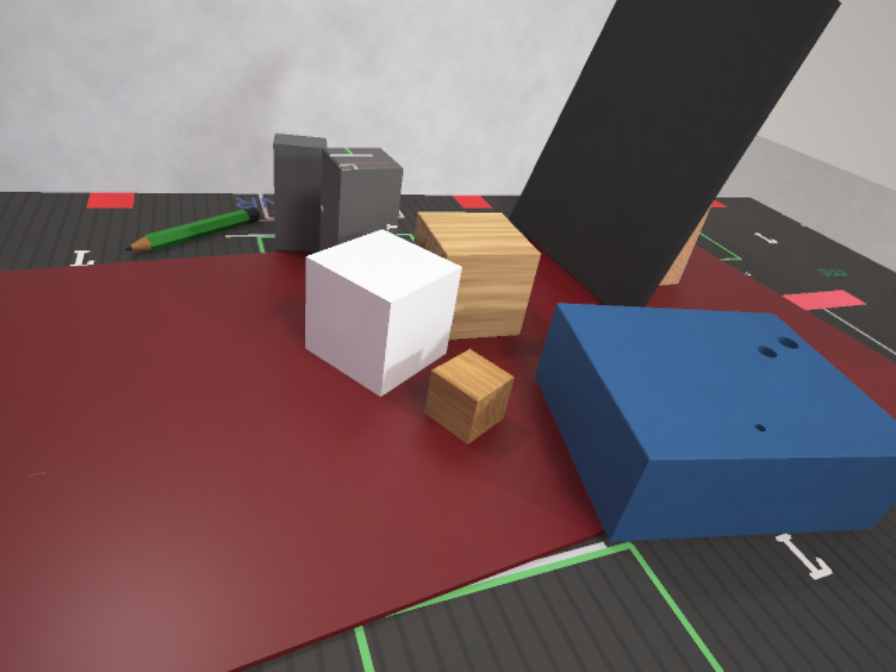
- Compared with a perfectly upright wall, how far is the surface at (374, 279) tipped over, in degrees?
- Roughly 90°
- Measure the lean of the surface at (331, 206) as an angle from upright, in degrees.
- Roughly 0°
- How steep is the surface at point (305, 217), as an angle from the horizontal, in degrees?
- Roughly 90°
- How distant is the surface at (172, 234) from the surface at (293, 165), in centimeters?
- Roughly 8.5 cm
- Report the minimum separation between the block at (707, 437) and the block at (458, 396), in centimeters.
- Roughly 2.5 cm
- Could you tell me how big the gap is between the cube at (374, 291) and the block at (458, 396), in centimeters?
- Roughly 2.1 cm
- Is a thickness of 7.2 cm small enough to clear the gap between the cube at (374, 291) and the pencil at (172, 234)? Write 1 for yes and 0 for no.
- 1
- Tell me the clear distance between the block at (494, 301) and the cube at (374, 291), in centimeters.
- Roughly 0.3 cm
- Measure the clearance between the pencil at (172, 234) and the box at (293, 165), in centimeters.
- Roughly 2.8 cm
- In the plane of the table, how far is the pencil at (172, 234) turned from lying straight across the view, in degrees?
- Roughly 54°
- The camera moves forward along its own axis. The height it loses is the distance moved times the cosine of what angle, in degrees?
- Roughly 56°
